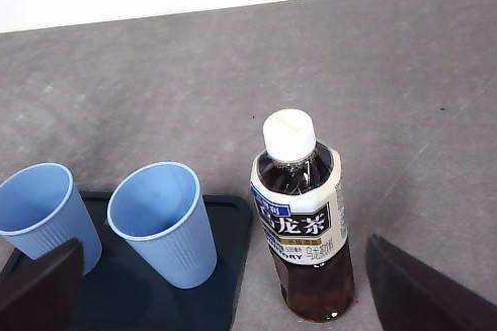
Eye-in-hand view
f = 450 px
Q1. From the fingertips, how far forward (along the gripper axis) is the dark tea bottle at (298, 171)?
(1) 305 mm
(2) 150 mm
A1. (2)

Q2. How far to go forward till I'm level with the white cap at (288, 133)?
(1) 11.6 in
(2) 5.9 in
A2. (2)

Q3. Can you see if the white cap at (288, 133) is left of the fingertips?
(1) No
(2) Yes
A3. (1)

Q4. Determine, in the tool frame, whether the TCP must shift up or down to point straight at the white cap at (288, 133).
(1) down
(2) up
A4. (1)

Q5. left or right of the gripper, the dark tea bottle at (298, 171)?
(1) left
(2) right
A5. (2)

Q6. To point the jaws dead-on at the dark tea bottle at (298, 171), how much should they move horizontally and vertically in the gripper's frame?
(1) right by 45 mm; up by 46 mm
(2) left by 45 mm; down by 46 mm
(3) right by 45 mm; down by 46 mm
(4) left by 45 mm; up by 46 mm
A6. (3)

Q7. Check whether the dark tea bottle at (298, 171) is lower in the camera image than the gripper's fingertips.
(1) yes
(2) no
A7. (2)

